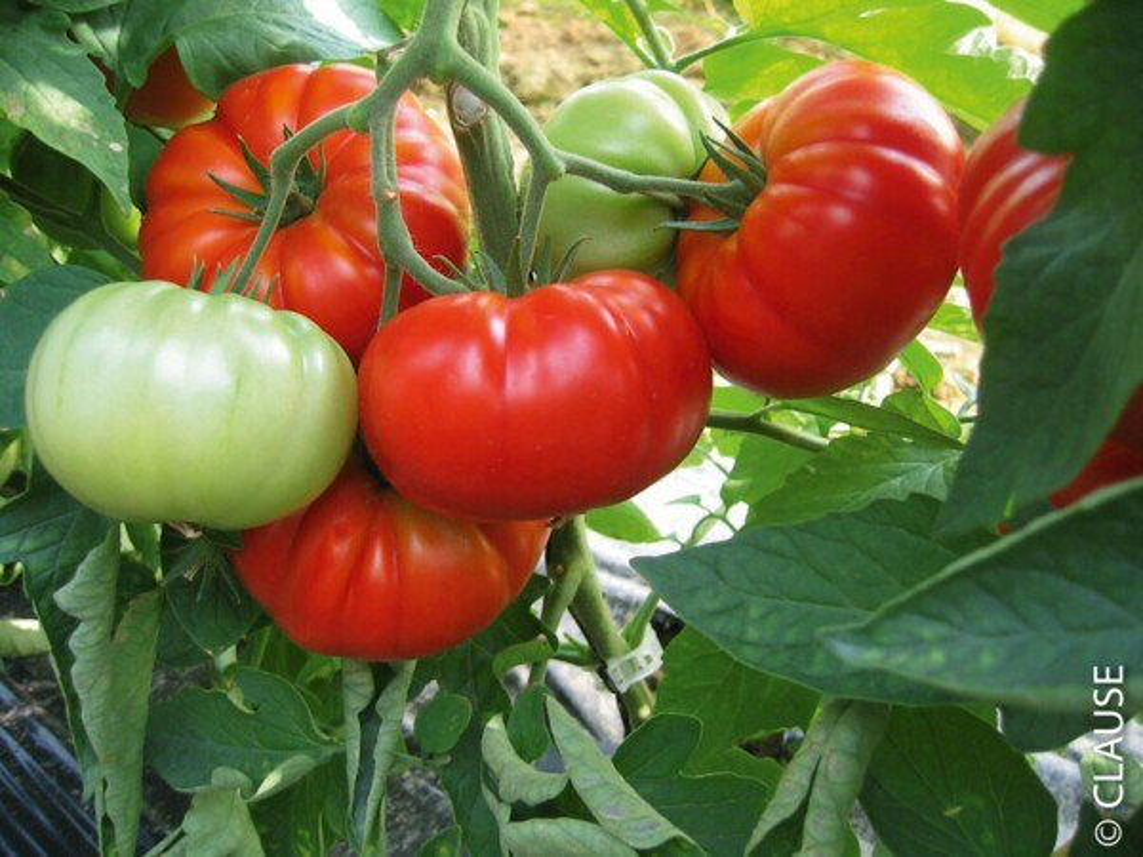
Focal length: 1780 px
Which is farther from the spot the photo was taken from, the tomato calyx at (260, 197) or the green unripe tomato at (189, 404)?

tomato calyx

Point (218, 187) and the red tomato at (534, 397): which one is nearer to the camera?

red tomato at (534, 397)

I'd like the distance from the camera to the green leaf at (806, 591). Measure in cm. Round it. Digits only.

43

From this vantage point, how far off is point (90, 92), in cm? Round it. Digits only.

58

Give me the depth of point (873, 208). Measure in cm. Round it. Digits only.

49

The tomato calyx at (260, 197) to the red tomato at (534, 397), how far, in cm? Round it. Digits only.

15

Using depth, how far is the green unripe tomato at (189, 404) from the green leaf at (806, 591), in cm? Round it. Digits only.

17

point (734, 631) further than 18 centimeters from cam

Yes.

